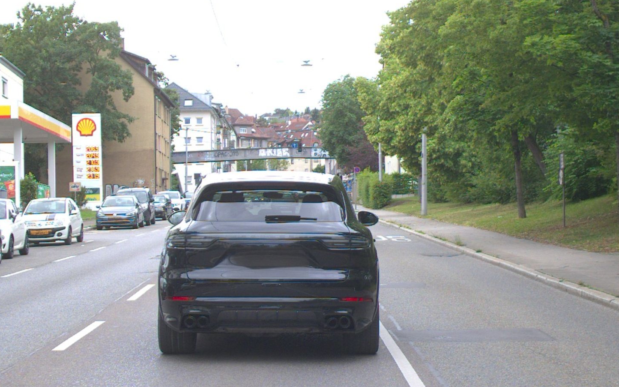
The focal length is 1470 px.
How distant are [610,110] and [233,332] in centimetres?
2435

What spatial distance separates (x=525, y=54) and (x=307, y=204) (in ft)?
90.6

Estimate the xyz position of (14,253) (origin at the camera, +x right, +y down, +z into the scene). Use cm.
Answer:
(-664, 135, 3303)

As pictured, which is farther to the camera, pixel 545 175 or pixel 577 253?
pixel 545 175

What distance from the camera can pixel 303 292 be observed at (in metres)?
12.0

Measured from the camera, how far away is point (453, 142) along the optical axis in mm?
62677

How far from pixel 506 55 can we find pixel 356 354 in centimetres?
2773

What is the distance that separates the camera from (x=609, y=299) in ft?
63.8

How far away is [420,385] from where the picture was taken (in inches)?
452

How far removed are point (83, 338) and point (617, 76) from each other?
1997 cm

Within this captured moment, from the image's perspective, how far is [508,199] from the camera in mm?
61728

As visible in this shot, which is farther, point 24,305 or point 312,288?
point 24,305

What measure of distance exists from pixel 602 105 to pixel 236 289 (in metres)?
24.5

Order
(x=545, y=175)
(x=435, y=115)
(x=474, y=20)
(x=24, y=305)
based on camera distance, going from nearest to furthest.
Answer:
(x=24, y=305), (x=474, y=20), (x=545, y=175), (x=435, y=115)

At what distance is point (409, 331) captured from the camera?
15.8 meters

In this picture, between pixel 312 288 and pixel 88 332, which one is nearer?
pixel 312 288

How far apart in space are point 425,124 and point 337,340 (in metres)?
50.1

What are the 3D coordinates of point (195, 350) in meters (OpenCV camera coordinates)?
(-0.99, 1.36, 12.76)

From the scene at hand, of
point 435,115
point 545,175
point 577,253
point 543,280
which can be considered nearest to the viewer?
point 543,280

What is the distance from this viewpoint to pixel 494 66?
42144 millimetres

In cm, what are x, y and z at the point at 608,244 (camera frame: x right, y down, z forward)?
(643, 109, 3154)

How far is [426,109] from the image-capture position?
2447 inches

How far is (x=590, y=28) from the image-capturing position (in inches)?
1358
